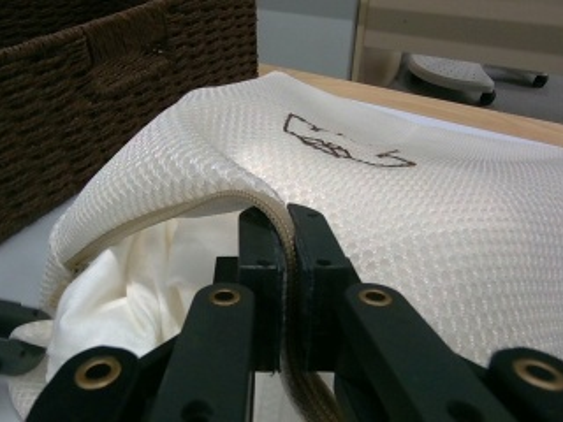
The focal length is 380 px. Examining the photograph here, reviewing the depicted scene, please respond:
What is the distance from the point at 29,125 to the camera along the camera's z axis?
0.822 feet

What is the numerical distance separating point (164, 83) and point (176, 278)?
245mm

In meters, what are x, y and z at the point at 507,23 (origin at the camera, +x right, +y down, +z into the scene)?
(0.649, -0.542, 1.164)

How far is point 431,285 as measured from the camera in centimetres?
12.0

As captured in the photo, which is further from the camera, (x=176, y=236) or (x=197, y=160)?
(x=176, y=236)

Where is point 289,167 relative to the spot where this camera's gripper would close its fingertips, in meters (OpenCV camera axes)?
(0.005, -0.024, 0.043)

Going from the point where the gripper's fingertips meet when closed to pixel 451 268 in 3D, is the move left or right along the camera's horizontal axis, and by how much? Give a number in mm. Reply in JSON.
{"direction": "right", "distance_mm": 55}

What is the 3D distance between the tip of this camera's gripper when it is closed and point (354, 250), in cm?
2.7

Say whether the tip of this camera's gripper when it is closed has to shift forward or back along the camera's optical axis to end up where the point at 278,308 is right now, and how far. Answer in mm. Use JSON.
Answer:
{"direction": "back", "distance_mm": 33}

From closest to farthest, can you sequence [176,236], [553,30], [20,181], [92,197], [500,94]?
[92,197], [176,236], [20,181], [553,30], [500,94]

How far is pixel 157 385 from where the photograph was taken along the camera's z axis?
59 millimetres

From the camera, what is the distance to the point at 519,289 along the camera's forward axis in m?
0.137

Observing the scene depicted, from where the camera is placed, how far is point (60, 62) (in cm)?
25.6

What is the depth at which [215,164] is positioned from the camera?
10.3 centimetres

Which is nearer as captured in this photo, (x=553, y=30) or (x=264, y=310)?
(x=264, y=310)

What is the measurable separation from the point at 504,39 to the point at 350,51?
0.465 meters

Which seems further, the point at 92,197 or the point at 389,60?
the point at 389,60

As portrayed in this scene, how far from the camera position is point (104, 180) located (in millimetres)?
129

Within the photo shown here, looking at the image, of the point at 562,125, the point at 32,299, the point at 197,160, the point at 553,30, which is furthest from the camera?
the point at 553,30

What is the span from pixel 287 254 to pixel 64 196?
0.268m

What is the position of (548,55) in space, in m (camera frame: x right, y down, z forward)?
(0.755, -0.445, 1.160)

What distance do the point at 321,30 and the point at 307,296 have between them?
150.4cm

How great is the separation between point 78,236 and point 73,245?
0.010 meters

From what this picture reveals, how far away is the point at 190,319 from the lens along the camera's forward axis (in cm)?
6.2

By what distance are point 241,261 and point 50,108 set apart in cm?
25.4

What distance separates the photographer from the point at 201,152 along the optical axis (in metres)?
0.112

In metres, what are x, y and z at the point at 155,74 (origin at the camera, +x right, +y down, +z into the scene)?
(-0.113, -0.122, 0.331)
